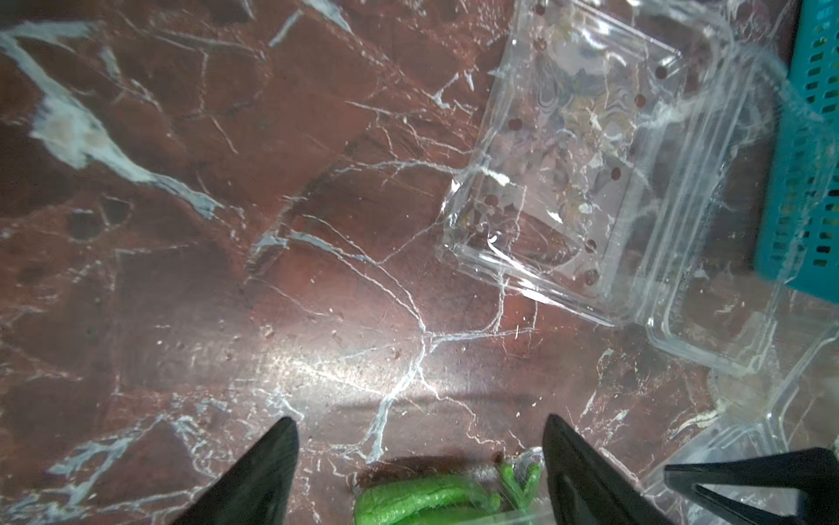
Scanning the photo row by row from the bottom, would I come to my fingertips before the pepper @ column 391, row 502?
no

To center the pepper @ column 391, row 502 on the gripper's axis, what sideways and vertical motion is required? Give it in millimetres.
left by 16, down by 108

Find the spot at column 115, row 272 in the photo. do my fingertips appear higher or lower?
lower

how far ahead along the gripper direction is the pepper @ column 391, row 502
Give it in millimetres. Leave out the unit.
32

